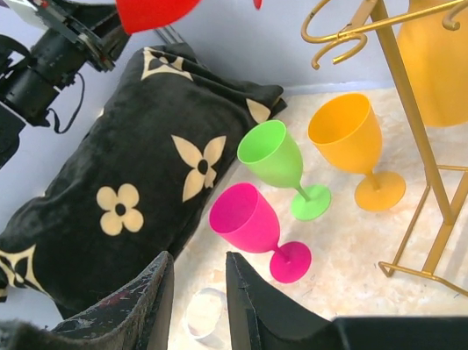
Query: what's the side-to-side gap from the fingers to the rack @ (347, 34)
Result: Right by 9.3 cm
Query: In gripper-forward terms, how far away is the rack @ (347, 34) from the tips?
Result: Roughly 14.8 cm
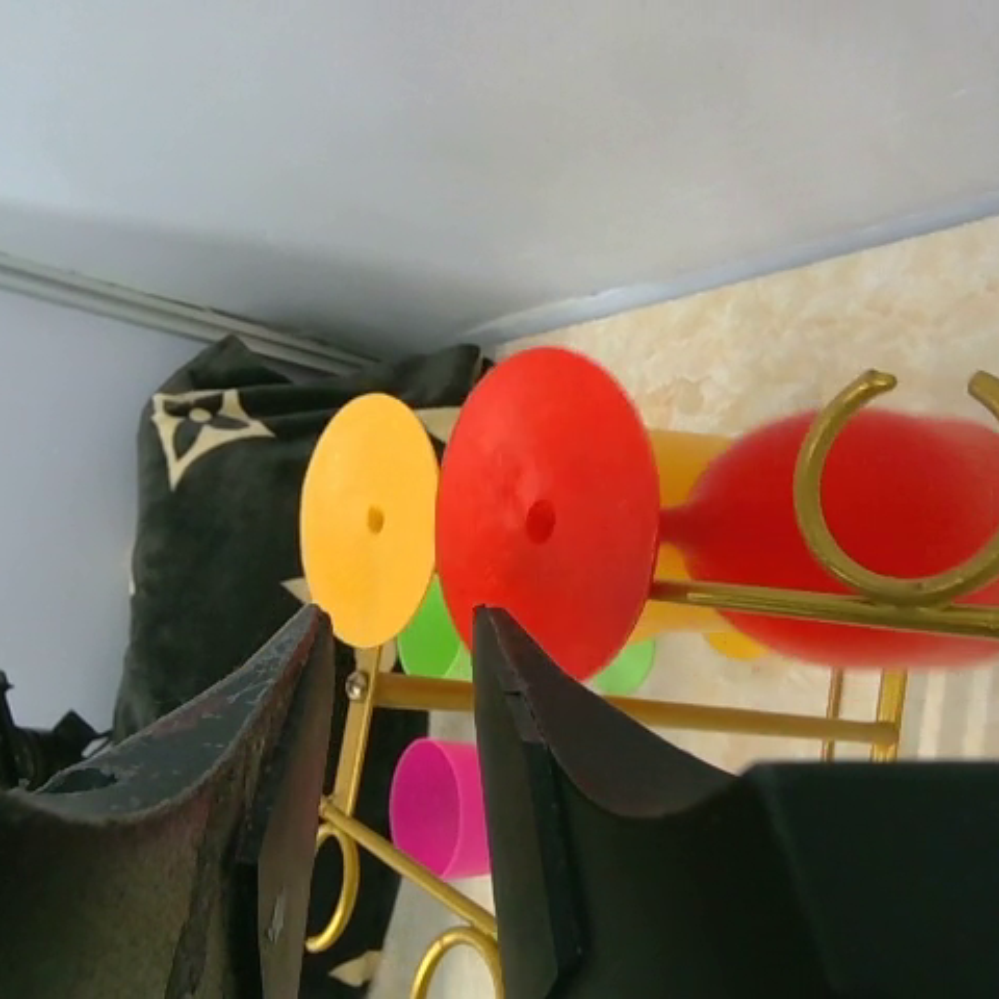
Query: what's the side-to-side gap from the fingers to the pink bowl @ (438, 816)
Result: Right by 1.2 cm
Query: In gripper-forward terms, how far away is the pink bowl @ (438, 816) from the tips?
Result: Roughly 10.2 cm
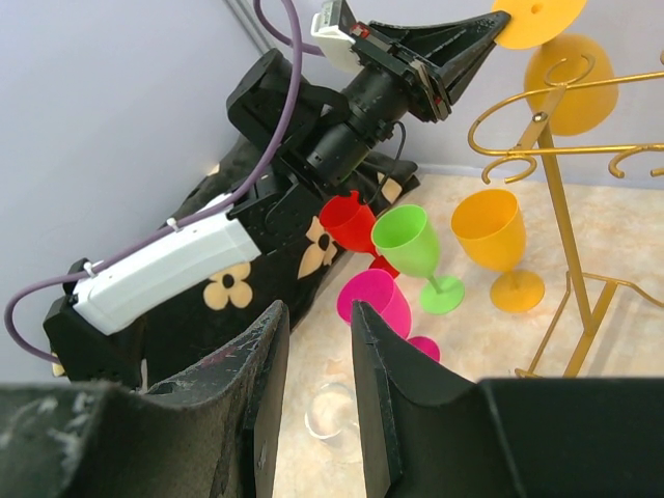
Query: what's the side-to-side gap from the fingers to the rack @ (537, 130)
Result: Right by 14.9 cm
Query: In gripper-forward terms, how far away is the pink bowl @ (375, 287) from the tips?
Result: Roughly 22.9 cm
